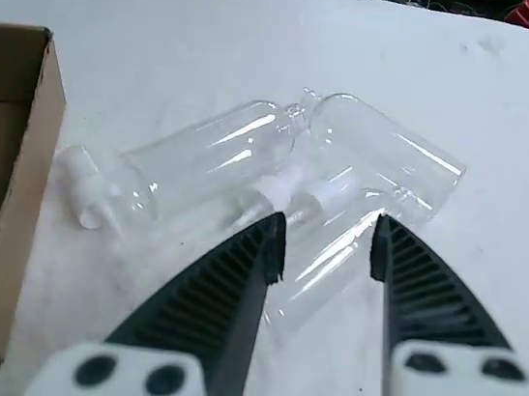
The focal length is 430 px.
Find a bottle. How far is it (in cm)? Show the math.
Pixel: (160, 179)
Edges: (70, 196), (293, 140)
Apparent size = sqrt((293 - 70)**2 + (196 - 140)**2) = 230 px
Actual size ~ 13.5 cm
Distance = focal length * actual size / apparent size = 430 * 13.5 / 230 = 25.2 cm
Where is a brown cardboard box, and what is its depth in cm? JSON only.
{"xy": [28, 137], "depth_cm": 19.2}
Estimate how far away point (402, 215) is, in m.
0.271
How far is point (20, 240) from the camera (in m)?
0.185
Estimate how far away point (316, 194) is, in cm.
23.8
